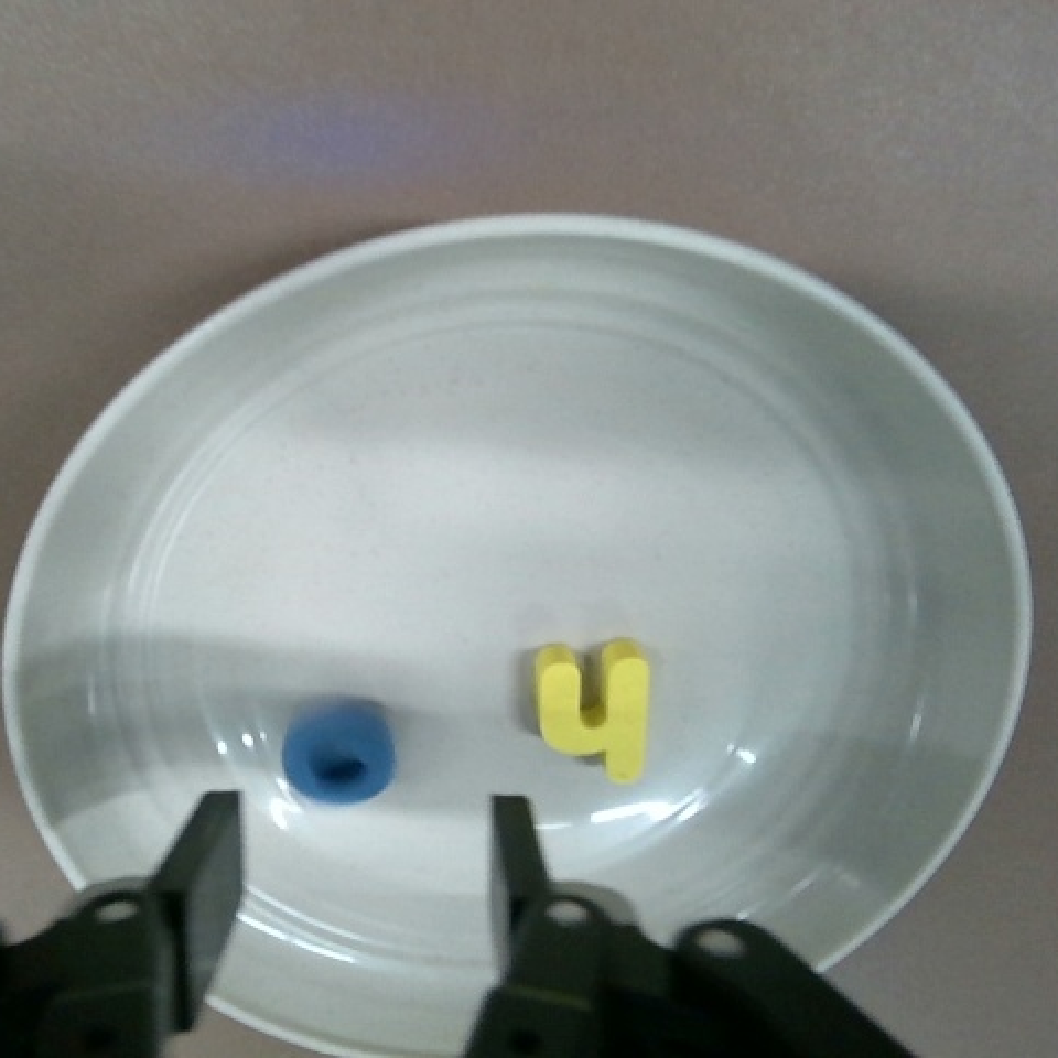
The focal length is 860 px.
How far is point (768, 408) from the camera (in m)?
0.161
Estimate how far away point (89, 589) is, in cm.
16.3
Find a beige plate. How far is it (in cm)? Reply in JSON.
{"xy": [444, 375], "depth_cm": 15.8}
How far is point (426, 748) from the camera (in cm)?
19.4
